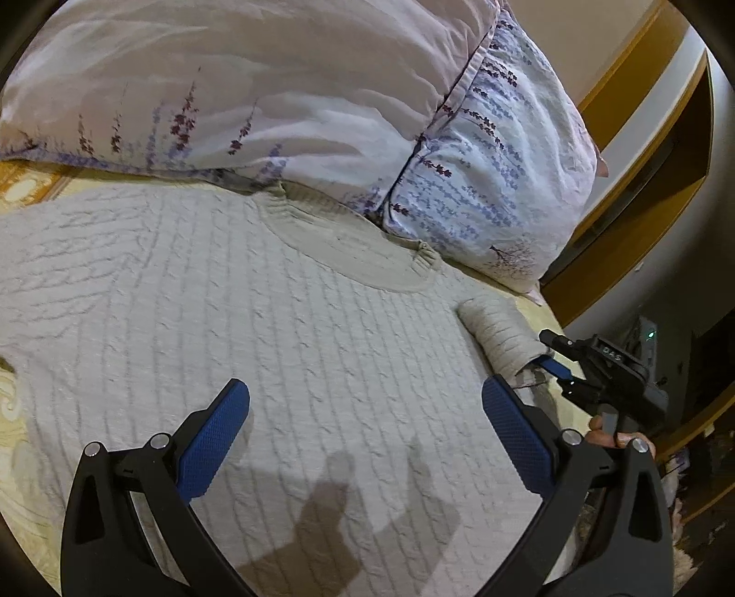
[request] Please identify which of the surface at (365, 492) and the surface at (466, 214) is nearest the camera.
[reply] The surface at (365, 492) is nearer the lens.
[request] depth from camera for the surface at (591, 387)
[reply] Close to 23.8 centimeters.
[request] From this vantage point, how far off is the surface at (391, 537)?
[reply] Maybe 11.4 centimeters.
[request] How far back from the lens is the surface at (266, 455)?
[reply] About 11.6 centimeters.
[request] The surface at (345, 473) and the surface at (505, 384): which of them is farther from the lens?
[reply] I think the surface at (345, 473).
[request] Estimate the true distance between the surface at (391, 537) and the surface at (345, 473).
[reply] Roughly 4.9 centimeters in a straight line.
